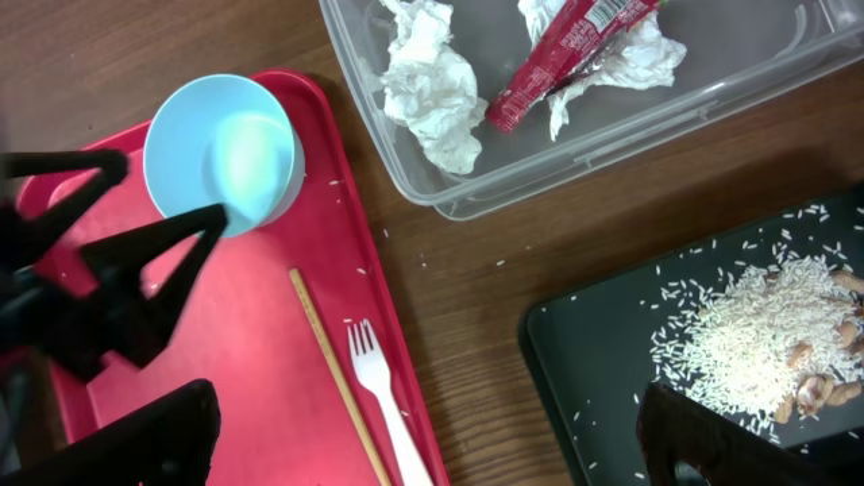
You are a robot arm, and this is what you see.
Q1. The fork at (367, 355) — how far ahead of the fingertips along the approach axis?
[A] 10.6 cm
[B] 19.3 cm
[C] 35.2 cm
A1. B

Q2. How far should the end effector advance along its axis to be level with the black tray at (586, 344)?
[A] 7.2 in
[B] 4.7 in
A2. A

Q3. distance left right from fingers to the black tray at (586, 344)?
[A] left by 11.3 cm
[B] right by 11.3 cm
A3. B

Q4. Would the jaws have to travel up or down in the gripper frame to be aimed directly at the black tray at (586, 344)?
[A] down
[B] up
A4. A

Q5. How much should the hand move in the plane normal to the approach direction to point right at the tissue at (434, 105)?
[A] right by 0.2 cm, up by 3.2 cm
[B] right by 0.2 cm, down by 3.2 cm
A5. A

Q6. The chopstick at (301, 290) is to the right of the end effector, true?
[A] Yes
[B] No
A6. B

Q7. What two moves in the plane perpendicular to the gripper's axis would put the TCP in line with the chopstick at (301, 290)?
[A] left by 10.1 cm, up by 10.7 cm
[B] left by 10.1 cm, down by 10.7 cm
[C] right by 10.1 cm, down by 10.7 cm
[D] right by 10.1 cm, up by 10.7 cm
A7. B

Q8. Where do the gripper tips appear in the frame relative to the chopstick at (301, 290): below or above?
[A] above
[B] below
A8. B

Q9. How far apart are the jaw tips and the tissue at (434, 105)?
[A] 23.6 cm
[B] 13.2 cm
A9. A

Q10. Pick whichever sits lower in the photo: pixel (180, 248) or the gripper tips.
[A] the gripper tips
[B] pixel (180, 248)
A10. A

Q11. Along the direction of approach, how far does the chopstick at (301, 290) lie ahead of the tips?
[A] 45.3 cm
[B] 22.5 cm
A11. B

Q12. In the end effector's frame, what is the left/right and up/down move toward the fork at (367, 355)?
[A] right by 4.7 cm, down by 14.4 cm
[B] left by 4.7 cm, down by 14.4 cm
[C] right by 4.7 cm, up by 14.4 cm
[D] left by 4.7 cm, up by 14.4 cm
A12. B

